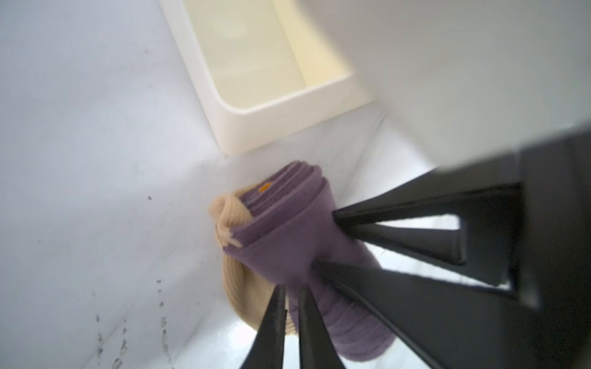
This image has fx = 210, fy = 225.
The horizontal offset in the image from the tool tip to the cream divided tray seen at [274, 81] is 1.1 cm to the left.
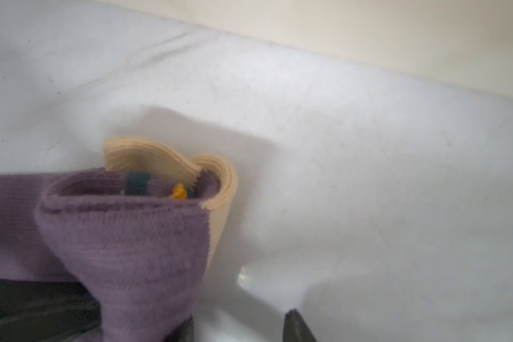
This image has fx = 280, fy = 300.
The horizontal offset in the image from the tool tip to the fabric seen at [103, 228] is 3.4 cm to the left.
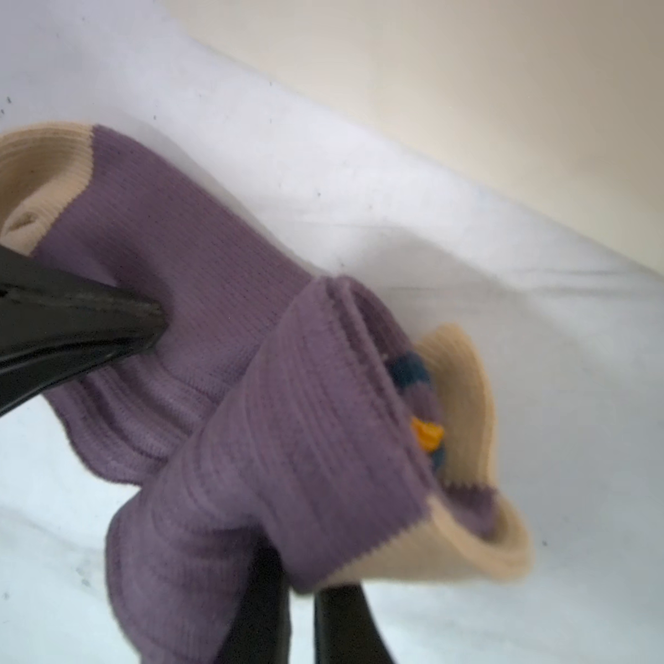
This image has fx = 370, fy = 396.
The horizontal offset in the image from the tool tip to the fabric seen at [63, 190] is 7.3 cm to the left.
